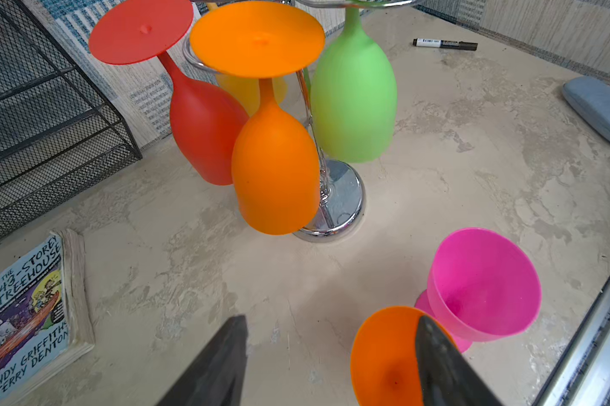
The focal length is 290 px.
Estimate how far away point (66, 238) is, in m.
0.47
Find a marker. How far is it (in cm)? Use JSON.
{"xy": [425, 43], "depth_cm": 69.8}
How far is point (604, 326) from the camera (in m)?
0.35
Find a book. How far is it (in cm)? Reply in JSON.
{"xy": [41, 332], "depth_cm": 38.6}
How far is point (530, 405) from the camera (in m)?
0.31
